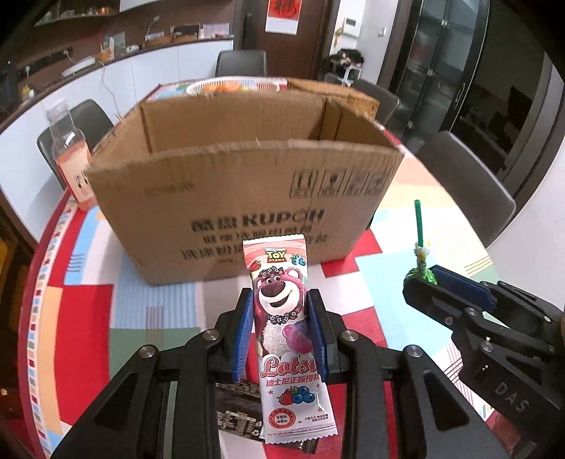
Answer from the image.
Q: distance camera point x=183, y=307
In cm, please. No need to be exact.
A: ~23 cm
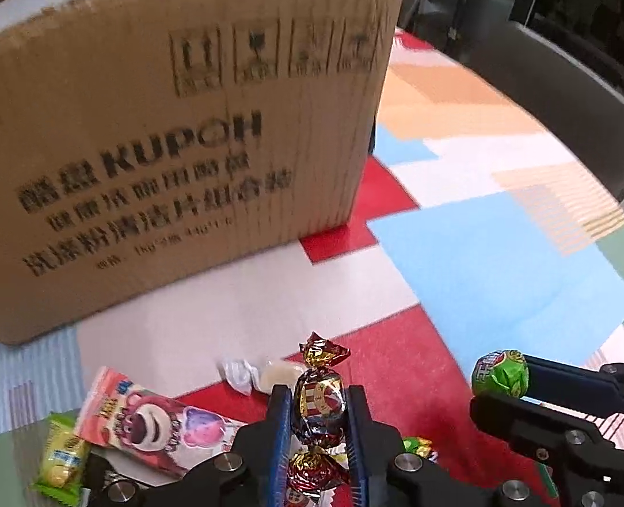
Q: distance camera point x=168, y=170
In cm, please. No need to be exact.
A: ~13 cm
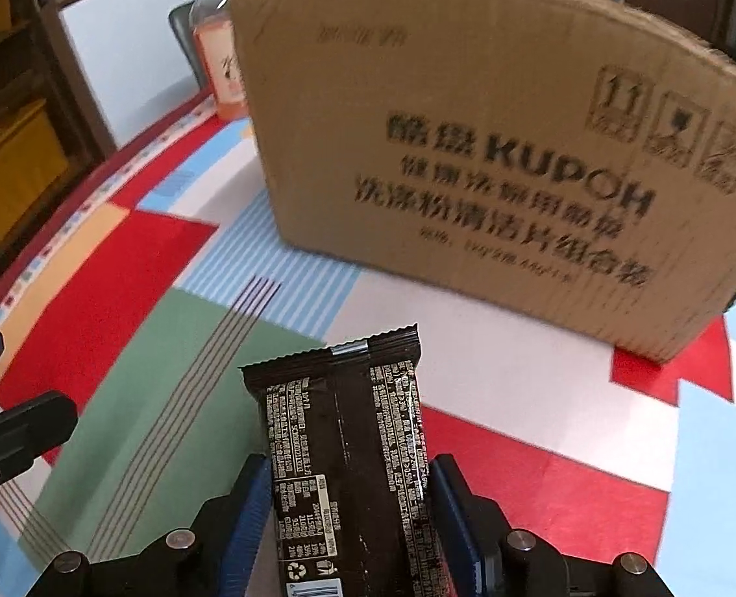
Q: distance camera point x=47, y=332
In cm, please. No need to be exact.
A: ~21 cm
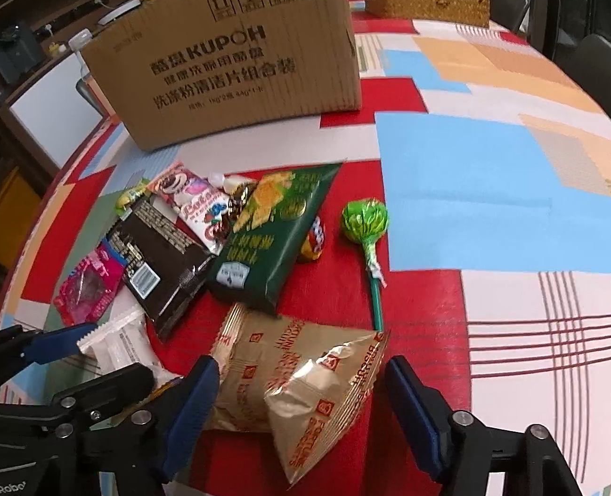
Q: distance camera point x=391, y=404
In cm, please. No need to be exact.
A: ~10 cm
